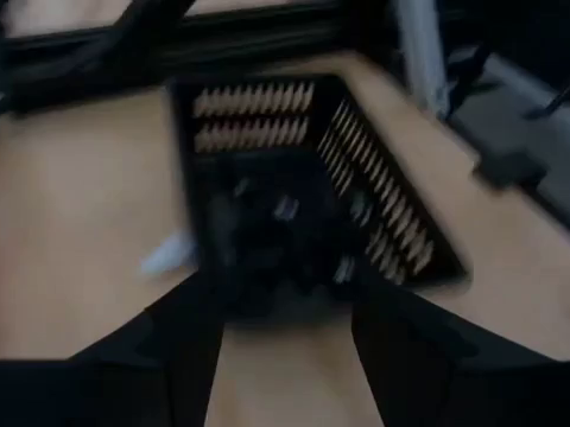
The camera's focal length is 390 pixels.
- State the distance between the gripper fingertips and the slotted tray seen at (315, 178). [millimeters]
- 141 mm
